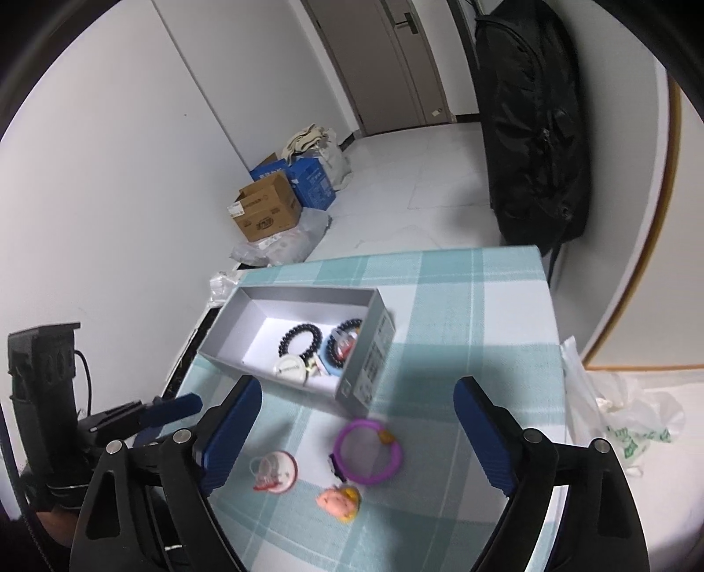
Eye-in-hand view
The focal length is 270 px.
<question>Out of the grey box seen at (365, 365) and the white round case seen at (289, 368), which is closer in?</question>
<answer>the grey box</answer>
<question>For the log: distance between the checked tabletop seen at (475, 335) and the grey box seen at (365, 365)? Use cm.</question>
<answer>10.3 cm</answer>
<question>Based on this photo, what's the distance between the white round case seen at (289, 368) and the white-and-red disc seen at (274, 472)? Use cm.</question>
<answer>10.6 cm</answer>
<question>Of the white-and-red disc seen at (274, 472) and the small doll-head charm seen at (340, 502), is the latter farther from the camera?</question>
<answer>no</answer>
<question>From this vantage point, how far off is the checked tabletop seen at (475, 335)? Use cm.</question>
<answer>22.6 cm</answer>
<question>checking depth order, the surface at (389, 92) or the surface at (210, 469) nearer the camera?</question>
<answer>the surface at (210, 469)</answer>
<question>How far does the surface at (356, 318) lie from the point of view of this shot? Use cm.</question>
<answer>26.4 cm</answer>
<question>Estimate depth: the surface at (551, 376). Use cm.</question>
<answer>17.2 cm</answer>
